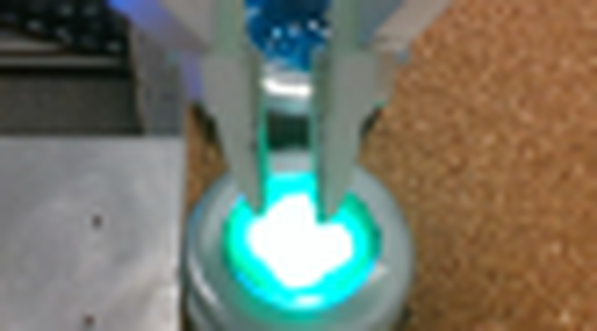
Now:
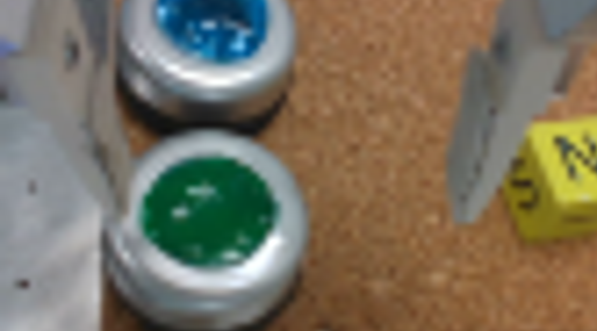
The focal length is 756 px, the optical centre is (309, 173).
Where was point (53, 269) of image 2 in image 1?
[121, 308]
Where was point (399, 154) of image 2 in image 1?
[508, 175]
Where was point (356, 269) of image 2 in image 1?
[466, 308]
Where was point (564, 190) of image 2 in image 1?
out of view
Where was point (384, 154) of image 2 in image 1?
[491, 175]
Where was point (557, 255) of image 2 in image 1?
out of view
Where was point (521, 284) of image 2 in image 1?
out of view
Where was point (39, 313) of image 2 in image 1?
out of view
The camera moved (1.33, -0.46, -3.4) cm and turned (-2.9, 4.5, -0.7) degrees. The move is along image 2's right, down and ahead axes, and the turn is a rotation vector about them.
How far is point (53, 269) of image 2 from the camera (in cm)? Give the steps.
Same point in image 1: (121, 308)
Lens distortion: small
Corrected for the turn = (121, 308) rotated by (2.9, -4.5, 0.7) degrees = (57, 269)
Parallax in x = 57 - 53 = 4 px, too small to triangulate
Estimated depth ≈ 72.4 cm
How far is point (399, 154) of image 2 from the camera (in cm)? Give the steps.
Same point in image 1: (508, 175)
Lens distortion: small
Corrected for the turn = (508, 175) rotated by (2.9, -4.5, 0.7) degrees = (446, 139)
Parallax in x = 446 - 399 = 47 px
Pixels from centre = 446 - 309 = 137 px
Depth = (focal length * move right - pixels from centre * move ahead) / parallax = (756 * 1.33 - 137 * (-3.4)) / 47 = (1005.48 - (-465.8)) / 47 = 1471.28 / 47 = 31.3 cm
